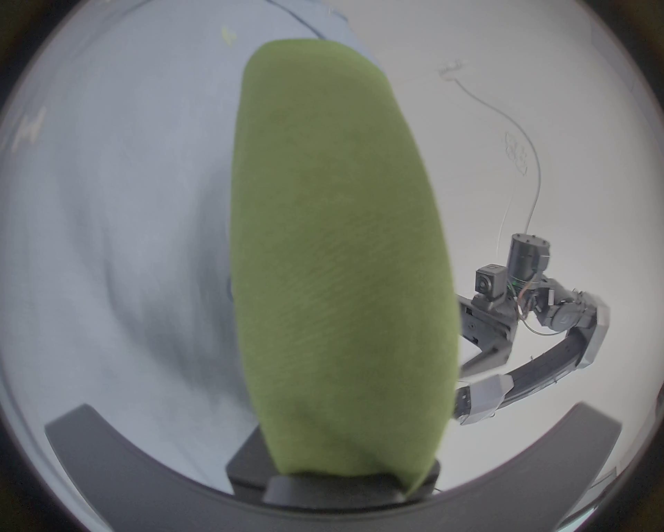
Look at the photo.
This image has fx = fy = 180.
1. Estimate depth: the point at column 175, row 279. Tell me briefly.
The point at column 175, row 279 has a depth from the camera of 8.2 cm.
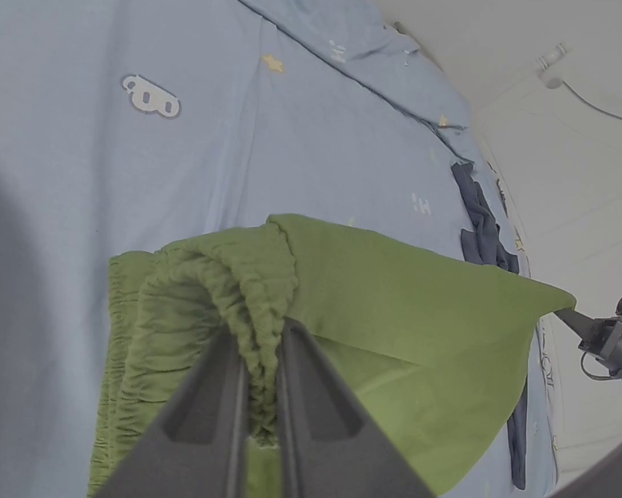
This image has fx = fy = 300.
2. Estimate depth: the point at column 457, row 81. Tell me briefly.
The point at column 457, row 81 has a depth from the camera of 128.8 cm.
